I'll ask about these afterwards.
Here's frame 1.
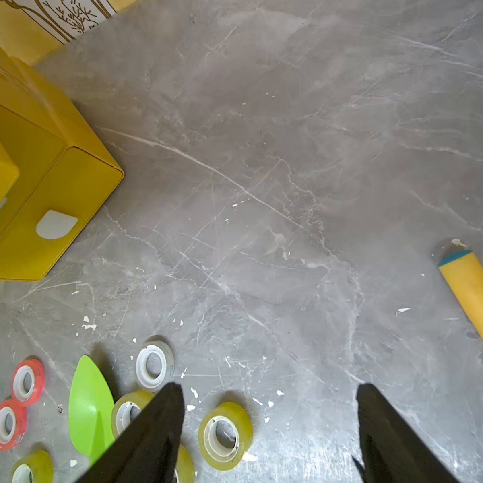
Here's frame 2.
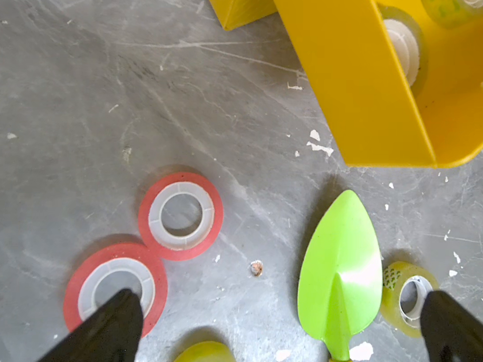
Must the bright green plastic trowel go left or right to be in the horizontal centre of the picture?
left
